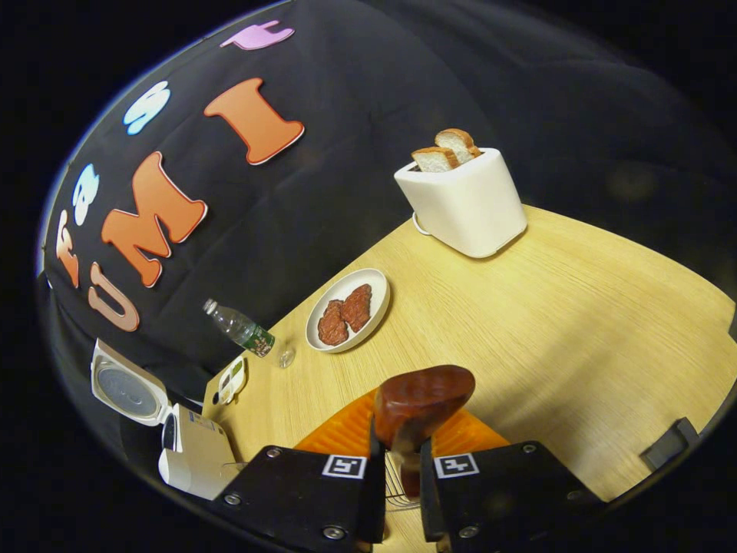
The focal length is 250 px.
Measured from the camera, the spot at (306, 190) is 551 millimetres away.
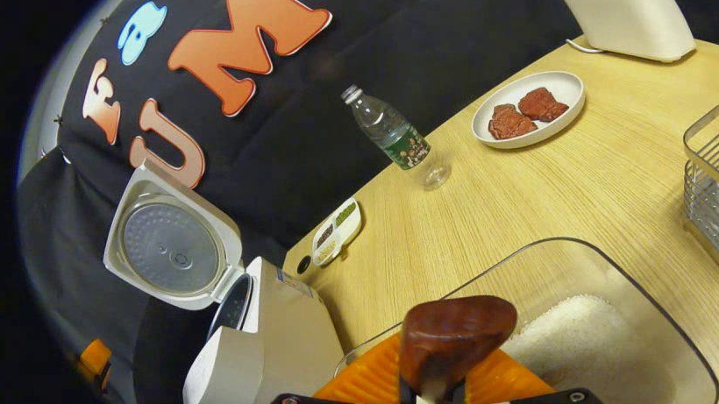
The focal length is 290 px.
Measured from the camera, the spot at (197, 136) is 646 millimetres away.
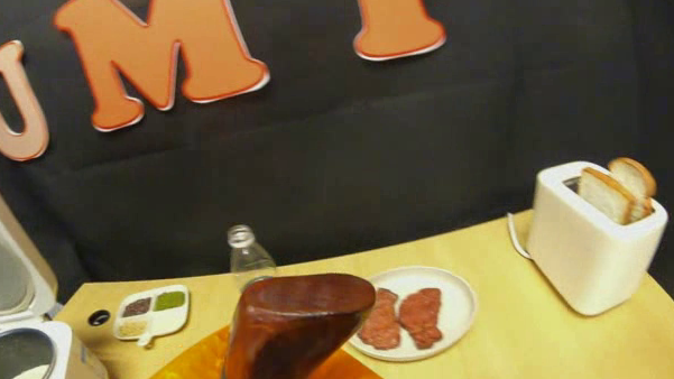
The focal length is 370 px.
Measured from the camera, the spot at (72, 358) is 304 millimetres away.
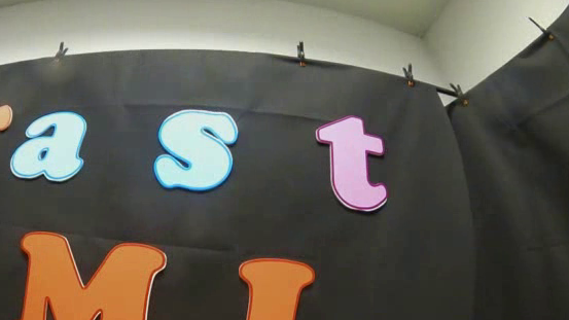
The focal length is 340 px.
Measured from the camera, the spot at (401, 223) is 760 millimetres away.
